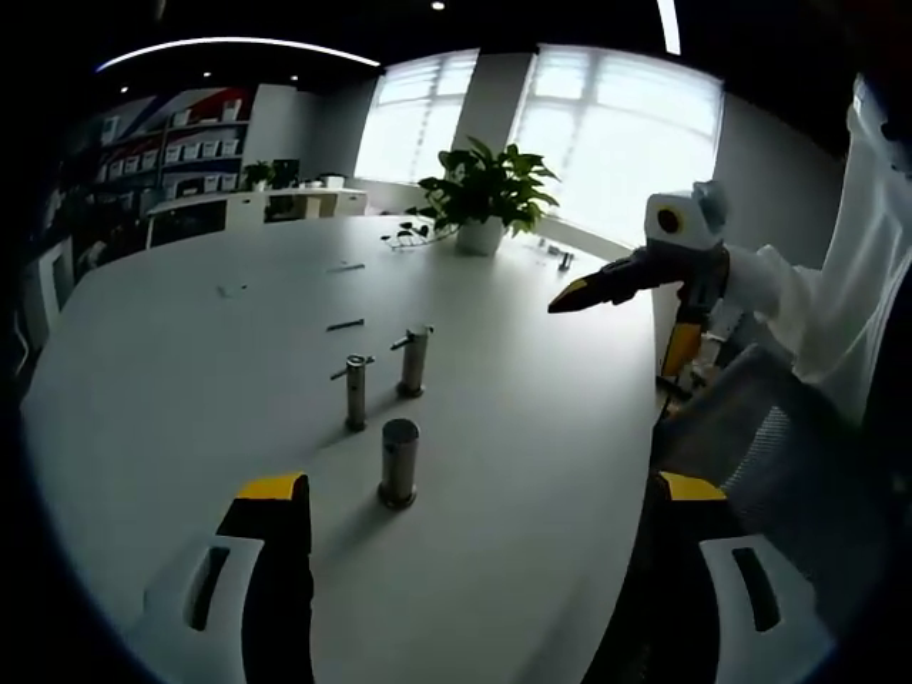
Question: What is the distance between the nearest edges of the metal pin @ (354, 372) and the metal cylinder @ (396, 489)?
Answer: 2.2 inches

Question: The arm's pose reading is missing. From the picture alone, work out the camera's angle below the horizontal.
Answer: 29 degrees

